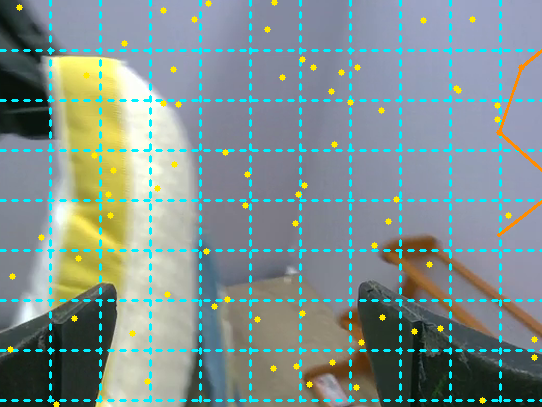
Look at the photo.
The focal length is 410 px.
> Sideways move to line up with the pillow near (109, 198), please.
left 2.8 inches
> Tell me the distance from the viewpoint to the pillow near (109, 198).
8.7 inches
